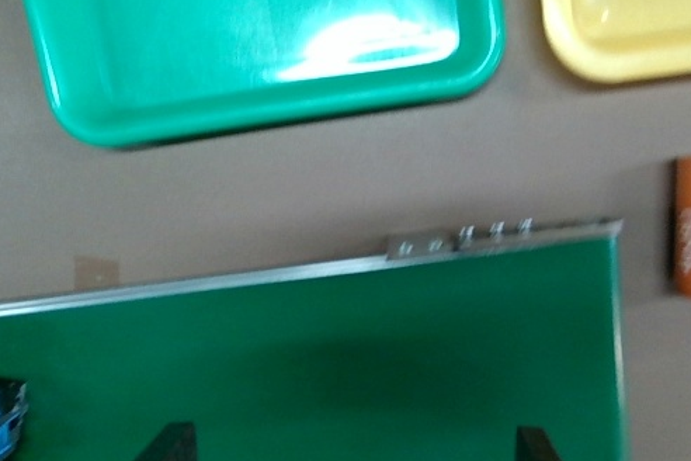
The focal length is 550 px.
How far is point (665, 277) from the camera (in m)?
0.332
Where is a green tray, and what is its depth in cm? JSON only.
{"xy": [186, 18], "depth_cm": 31.0}
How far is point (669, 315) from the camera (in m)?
0.336
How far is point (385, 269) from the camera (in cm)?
26.5
